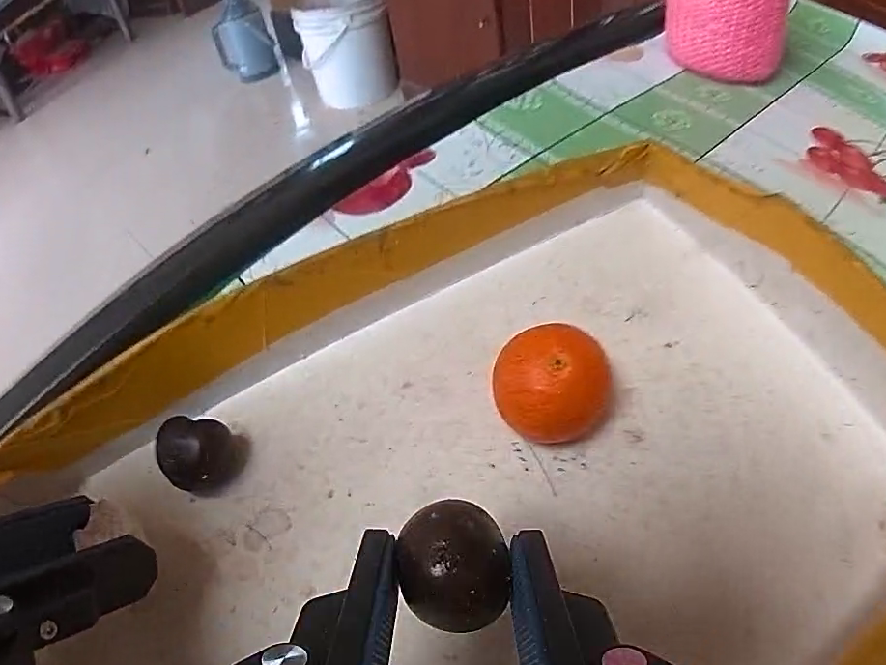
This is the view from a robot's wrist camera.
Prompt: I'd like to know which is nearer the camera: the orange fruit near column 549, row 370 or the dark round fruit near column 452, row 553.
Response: The dark round fruit

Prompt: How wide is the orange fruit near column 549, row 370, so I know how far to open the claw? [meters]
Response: 0.034 m

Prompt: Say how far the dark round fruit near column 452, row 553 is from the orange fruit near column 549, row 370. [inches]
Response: 2.7 in

